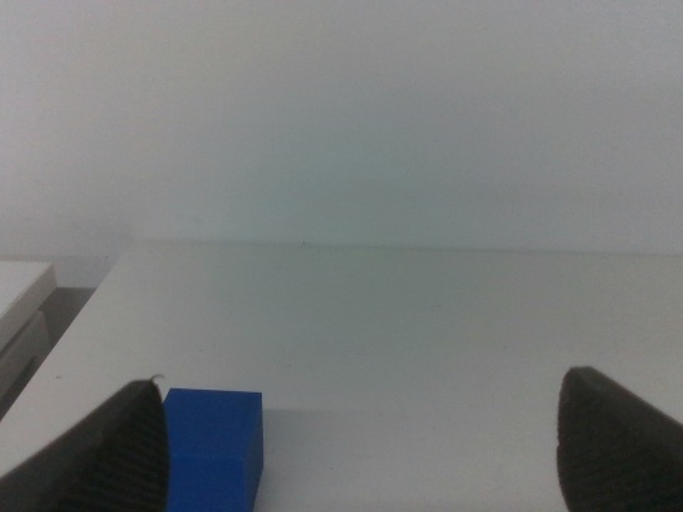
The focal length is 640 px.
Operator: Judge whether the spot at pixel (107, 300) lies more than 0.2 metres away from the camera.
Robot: Yes
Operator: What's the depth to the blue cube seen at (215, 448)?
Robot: Approximately 0.308 metres
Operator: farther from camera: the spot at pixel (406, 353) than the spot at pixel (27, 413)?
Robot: Yes
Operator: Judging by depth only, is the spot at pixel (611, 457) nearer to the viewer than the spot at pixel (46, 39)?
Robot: Yes
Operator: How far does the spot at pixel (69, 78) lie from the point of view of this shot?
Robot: Approximately 0.574 metres
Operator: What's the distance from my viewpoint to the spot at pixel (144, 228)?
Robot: Approximately 0.635 metres
